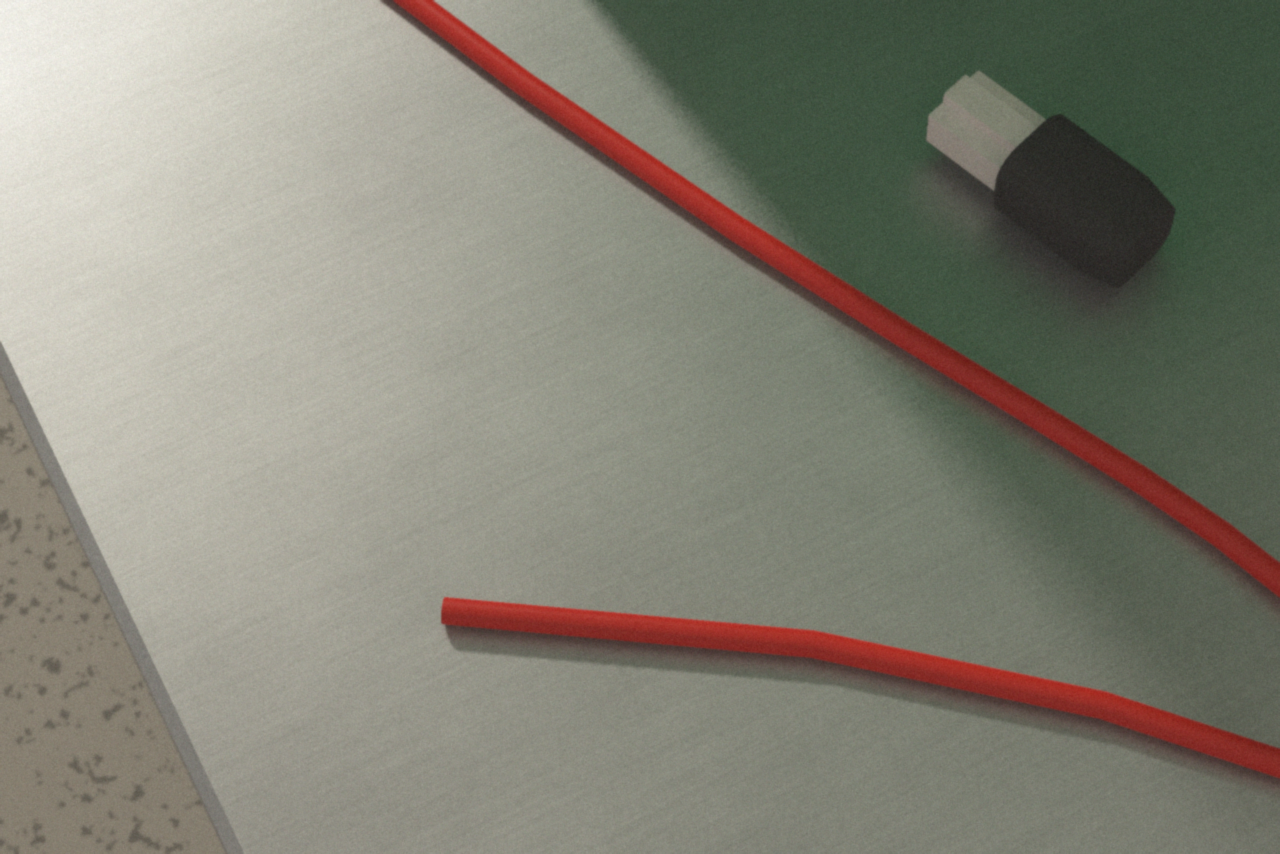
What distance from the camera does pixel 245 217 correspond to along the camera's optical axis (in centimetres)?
44.8

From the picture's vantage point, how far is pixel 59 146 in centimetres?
45.6

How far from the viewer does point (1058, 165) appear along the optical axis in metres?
0.431

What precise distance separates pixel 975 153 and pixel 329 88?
103 mm

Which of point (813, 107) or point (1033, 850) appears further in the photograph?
point (813, 107)

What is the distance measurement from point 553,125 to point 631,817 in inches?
4.60

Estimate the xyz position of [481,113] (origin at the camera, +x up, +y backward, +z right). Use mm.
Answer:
(50, -456, -25)

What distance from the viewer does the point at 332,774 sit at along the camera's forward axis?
0.402 meters

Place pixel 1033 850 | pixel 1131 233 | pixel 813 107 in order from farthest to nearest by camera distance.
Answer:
1. pixel 813 107
2. pixel 1131 233
3. pixel 1033 850

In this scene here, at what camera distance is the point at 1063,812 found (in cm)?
39.6

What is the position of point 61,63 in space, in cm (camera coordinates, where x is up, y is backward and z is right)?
(5.8, -46.3, -9.3)

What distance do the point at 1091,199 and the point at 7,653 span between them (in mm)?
926

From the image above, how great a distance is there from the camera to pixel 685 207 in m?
0.444

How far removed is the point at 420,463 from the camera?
1.397 feet

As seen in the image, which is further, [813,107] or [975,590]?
[813,107]

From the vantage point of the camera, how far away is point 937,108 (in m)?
0.441

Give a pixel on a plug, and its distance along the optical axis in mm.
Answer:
(1054, 180), 430 mm
